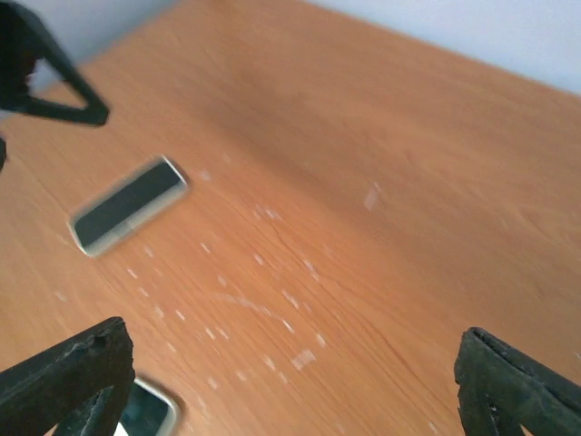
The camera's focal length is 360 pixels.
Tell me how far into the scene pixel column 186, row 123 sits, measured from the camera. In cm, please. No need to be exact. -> 53 centimetres.
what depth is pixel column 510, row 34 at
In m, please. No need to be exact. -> 0.45 metres.
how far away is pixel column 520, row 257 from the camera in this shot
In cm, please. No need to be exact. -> 35 centimetres.
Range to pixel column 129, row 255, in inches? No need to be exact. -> 17 inches.
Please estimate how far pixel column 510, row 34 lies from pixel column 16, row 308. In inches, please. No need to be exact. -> 28 inches.
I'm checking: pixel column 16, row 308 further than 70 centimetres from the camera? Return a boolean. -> False
